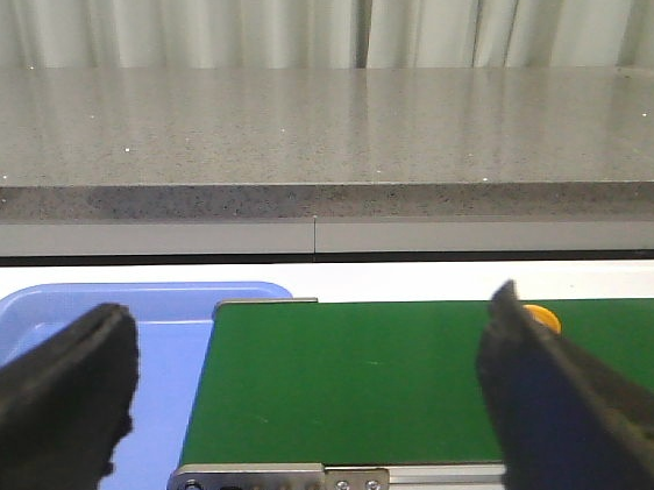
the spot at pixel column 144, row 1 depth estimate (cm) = 105.3
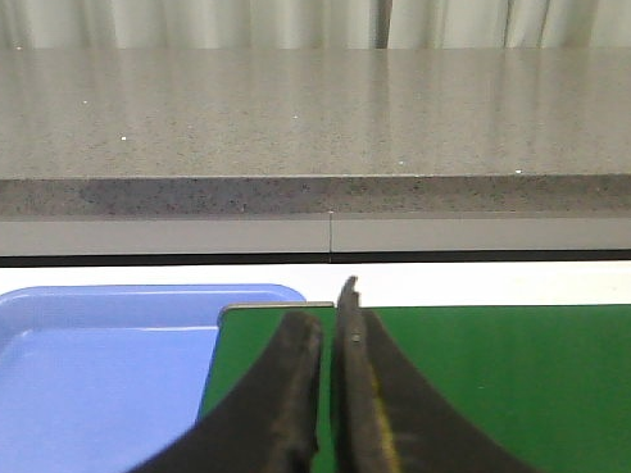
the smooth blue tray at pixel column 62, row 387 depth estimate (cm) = 47.3
